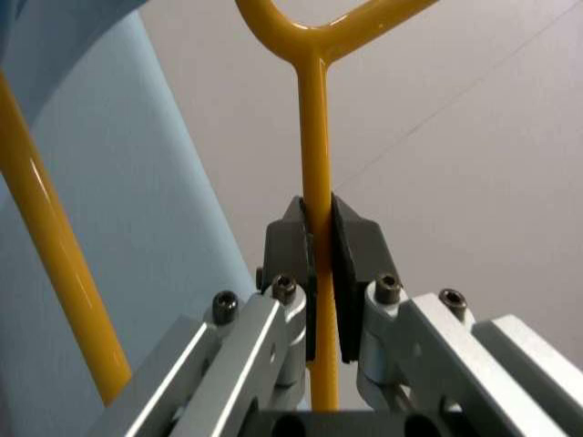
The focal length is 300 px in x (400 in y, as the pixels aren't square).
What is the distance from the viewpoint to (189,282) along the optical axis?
516mm

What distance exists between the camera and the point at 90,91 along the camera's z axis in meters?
0.589

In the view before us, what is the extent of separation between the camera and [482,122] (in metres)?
0.686

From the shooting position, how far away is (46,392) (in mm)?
444

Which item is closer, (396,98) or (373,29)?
(373,29)

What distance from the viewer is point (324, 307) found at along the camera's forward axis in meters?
0.128

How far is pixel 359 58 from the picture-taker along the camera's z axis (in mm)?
698

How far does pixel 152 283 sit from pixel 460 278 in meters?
0.622

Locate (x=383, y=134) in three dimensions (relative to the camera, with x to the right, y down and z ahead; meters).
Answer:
(0.215, -0.146, 0.674)

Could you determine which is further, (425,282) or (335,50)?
(425,282)

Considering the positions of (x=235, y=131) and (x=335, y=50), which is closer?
(x=335, y=50)

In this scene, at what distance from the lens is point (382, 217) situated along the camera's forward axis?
0.662 metres

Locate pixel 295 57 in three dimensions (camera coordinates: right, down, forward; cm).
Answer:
(0.3, -5.0, 12.1)

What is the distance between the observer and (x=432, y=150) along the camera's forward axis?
67.3cm

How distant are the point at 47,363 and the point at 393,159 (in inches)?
27.43

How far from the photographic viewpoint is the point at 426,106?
0.685m

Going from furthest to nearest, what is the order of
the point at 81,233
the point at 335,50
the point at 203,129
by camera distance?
the point at 203,129 > the point at 81,233 > the point at 335,50

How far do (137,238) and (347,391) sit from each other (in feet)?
1.517

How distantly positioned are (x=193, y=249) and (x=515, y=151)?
726 mm

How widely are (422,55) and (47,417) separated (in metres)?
0.885

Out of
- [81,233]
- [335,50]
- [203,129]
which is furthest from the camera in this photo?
[203,129]

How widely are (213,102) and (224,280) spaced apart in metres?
0.362

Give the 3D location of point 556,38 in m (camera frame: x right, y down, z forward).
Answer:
(0.644, -0.328, 0.715)
